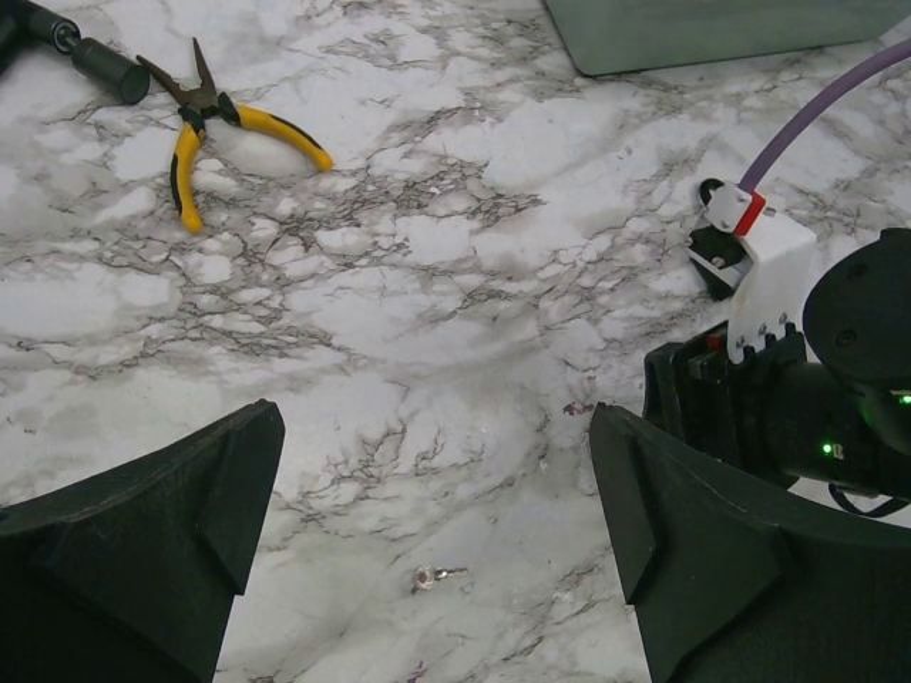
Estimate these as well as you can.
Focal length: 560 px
(1) If the arm picks up objects in order from the right of the image to the left, which does it grab first, the yellow-handled pliers seen at (204, 103) or the tiny silver-grey metal key seen at (424, 576)?
Solution: the tiny silver-grey metal key
(2) If the gripper sweeps from the far left of the camera view to the far right, does it pass the yellow-handled pliers seen at (204, 103) after or before passing its current position?
Solution: before
